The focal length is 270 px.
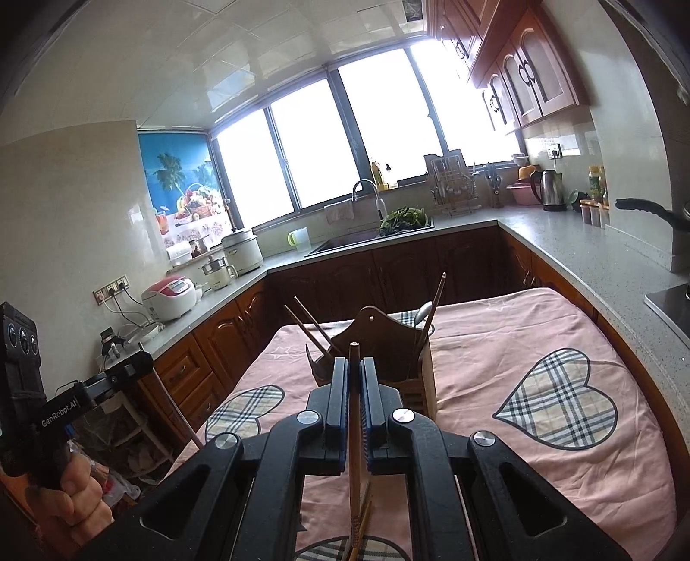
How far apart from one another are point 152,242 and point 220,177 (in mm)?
1165

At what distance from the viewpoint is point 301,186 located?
215.9cm

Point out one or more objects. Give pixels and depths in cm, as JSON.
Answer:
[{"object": "rice cooker", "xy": [170, 298], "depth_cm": 113.5}, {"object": "chopstick", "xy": [355, 414], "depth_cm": 11.4}]

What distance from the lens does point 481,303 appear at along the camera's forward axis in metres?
0.603

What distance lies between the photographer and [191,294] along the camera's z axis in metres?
1.269

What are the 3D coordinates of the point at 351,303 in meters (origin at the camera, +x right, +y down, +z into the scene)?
(0.004, 0.042, 1.611)

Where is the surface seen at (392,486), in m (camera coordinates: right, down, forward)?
(0.053, 0.238, 0.268)

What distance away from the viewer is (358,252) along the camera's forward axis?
4.787 feet

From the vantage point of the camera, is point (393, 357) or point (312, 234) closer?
point (393, 357)

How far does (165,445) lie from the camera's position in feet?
2.973

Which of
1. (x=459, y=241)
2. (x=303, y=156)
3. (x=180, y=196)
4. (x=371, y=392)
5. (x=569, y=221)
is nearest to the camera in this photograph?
(x=371, y=392)

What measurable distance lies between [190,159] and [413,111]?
1957 millimetres

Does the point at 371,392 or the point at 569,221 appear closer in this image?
the point at 371,392

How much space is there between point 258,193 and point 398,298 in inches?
66.33

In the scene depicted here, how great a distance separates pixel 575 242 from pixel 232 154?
272.6cm

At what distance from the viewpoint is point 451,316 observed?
60.1 cm

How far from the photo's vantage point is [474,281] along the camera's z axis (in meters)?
1.344

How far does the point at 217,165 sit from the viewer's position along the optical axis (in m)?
2.171
